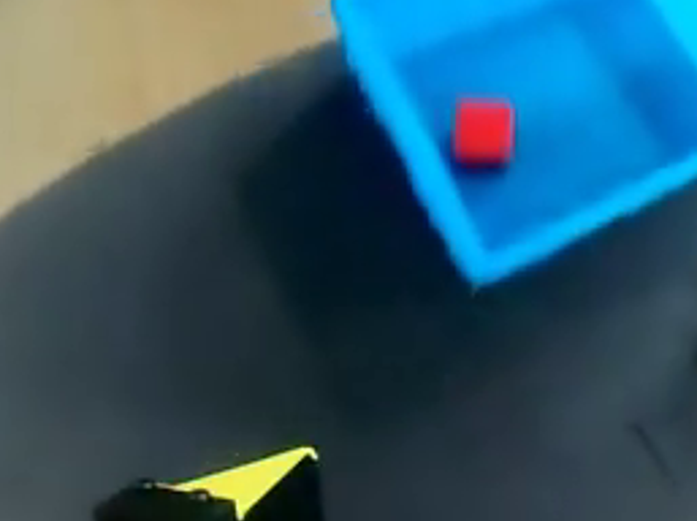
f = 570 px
Estimate the distance from the camera to the red cube near (484, 134). 0.280m
Say whether the surface at (402, 481) sits closer to the lens than the surface at (177, 99) does. yep
What distance is the surface at (421, 223) from the camera at? 0.313m
the surface at (88, 131) or the surface at (692, 242) nearer to camera the surface at (692, 242)
Can you see whether the surface at (128, 240) or the surface at (353, 12) is farther from the camera? the surface at (128, 240)
Next, the distance between the surface at (177, 99) and the red cube near (484, 134). 1.080m
Determine the distance from the surface at (353, 12) to the surface at (88, 131). 1.175m
